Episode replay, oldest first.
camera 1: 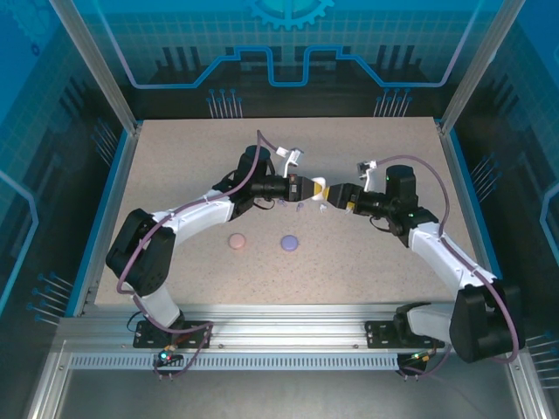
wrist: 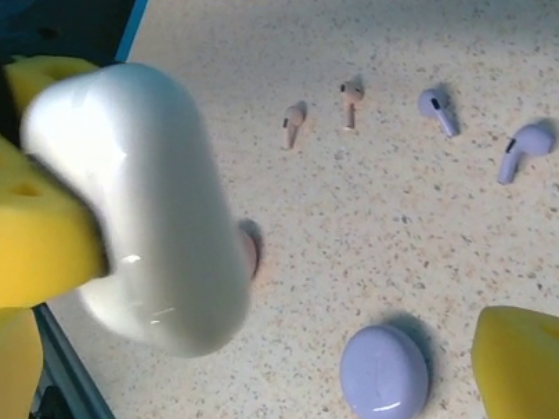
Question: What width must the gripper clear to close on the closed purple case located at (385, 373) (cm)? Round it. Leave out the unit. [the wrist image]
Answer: 5

